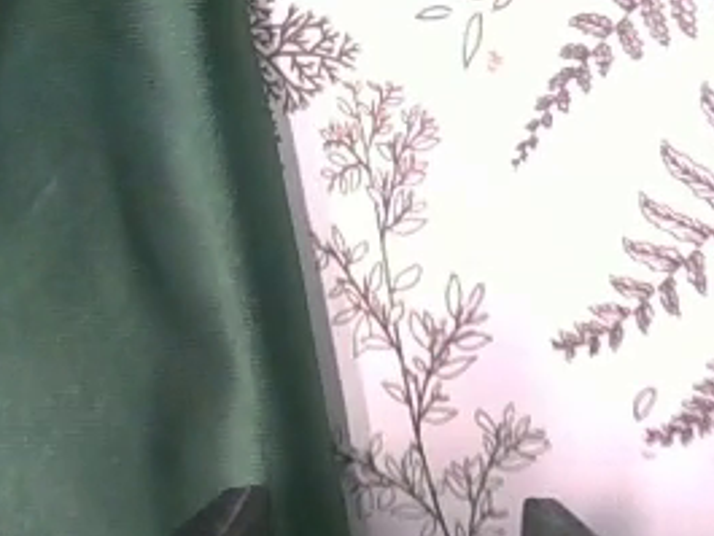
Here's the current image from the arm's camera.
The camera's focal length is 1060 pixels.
the surface at [515, 510] camera range: 16.2 cm
estimated depth of the surface at [44, 106]: 16.9 cm
estimated depth of the surface at [712, 491]: 15.6 cm
point-to-point distance the surface at [44, 106]–the surface at [6, 483]: 6.1 cm
Euclidean the surface at [712, 491]–the surface at [515, 510]: 3.0 cm
camera range to the surface at [453, 195]: 16.0 cm
measured distance the surface at [453, 195] to the surface at [224, 413]: 4.9 cm
